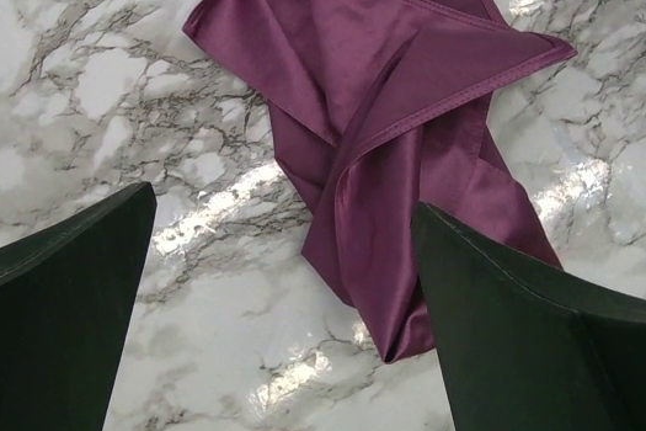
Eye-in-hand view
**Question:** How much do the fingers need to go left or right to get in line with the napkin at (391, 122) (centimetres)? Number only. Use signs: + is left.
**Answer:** -6.1

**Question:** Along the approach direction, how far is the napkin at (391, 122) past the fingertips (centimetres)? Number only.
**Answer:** 10.9

